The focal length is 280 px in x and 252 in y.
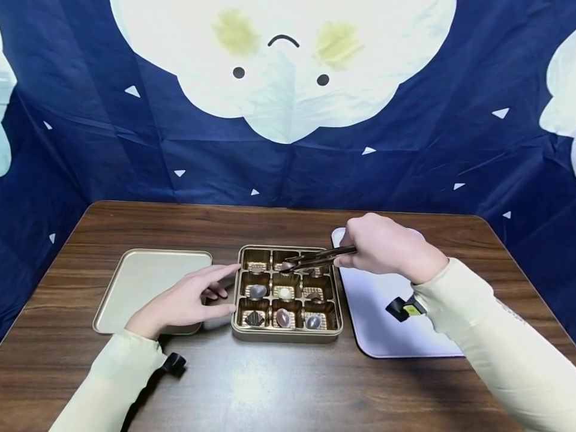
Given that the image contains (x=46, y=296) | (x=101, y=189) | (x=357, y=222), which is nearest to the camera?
(x=357, y=222)

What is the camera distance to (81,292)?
0.514 meters

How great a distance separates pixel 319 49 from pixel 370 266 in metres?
0.345

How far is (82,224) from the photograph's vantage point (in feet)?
2.044

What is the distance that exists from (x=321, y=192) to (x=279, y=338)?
1.185 feet

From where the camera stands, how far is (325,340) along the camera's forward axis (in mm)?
501

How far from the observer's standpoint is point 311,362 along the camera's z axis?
1.566 ft

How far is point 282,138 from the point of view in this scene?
1.781 feet

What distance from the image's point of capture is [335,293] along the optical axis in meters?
0.513

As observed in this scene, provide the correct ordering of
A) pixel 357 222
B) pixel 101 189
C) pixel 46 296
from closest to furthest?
pixel 357 222
pixel 46 296
pixel 101 189

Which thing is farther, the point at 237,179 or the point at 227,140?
the point at 237,179

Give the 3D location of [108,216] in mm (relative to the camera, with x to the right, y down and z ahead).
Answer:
(-428, 2, 642)

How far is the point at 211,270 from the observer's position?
0.481 m

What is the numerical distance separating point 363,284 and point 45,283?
0.629 m

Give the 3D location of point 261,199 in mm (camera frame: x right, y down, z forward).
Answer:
(-67, -46, 699)

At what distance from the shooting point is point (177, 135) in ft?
1.735

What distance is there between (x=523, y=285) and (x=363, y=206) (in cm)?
37.6

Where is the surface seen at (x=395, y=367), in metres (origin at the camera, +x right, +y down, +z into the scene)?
(0.181, 0.284, 0.494)

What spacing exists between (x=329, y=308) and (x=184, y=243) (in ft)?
1.137

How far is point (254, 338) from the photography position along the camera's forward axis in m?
0.494

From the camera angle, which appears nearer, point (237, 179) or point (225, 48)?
point (225, 48)

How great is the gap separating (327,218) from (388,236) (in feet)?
1.240

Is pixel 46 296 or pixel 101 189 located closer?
pixel 46 296
